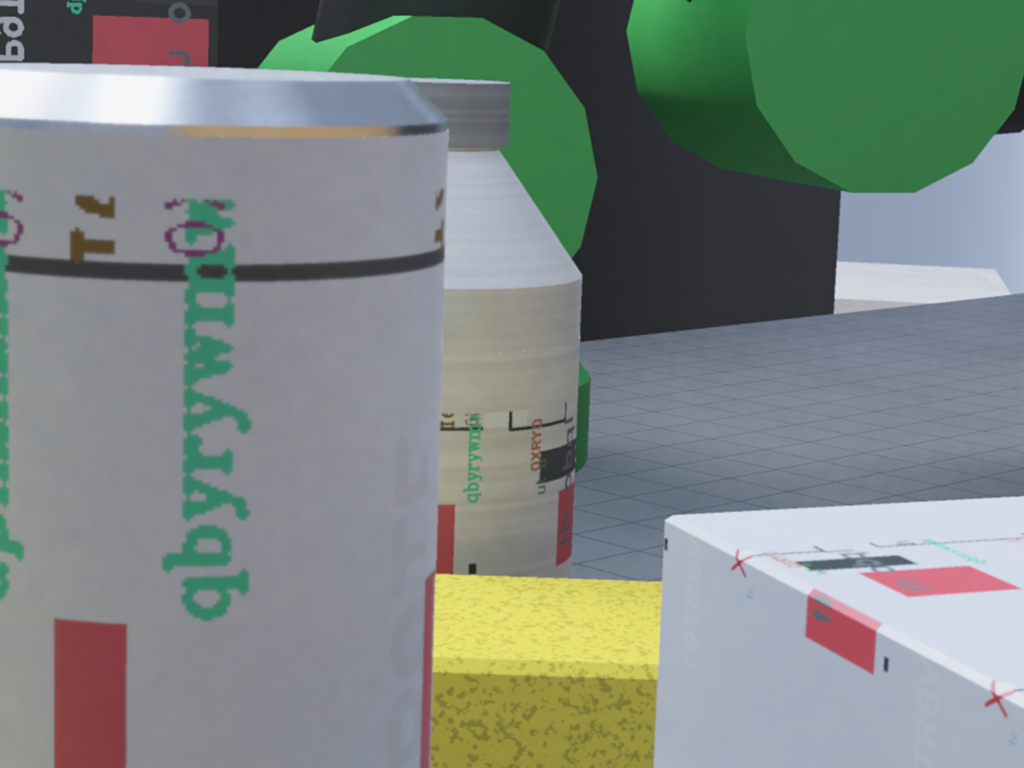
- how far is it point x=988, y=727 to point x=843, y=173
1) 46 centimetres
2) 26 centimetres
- 1
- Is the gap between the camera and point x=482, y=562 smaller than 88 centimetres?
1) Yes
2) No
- 1
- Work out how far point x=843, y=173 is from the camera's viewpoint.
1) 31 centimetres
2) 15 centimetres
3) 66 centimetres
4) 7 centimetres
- 3
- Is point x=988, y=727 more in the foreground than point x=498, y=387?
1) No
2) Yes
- 2
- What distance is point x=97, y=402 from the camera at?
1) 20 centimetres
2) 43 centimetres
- 1
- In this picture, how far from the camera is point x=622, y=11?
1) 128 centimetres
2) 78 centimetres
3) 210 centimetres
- 1
